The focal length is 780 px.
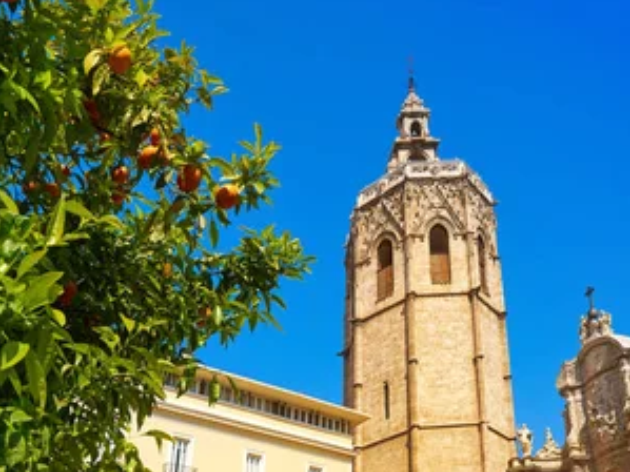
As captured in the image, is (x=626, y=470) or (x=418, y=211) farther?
(x=418, y=211)

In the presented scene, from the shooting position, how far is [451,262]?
1551 inches

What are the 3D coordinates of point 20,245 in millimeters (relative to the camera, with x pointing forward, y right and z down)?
(2044, -800, 25)

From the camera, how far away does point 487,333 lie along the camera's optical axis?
38722 mm

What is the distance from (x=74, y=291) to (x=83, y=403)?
0.54m

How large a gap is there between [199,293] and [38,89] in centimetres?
205

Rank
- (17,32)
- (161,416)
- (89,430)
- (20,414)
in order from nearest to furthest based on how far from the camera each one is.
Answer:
(20,414)
(17,32)
(89,430)
(161,416)

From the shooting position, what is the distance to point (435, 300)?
38.5 metres

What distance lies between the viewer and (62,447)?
312cm

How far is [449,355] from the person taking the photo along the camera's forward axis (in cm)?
3737

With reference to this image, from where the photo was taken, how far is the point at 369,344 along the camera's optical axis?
39601 millimetres

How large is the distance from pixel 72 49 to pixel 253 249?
1.89m

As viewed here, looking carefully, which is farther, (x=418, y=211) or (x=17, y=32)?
(x=418, y=211)

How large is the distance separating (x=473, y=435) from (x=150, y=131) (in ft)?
110

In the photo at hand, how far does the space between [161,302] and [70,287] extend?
0.79 m

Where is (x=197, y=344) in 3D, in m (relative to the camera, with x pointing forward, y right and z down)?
(4.38, -0.67, 0.62)

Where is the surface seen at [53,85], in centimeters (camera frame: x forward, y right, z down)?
(279, -95, -55)

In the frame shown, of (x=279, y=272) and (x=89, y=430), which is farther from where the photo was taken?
(x=279, y=272)

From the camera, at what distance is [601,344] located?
36.3 m

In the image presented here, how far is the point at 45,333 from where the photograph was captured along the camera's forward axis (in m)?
1.87

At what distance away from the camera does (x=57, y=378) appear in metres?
2.47

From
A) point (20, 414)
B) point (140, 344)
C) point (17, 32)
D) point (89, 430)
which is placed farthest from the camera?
point (140, 344)

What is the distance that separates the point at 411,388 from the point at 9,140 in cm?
3502
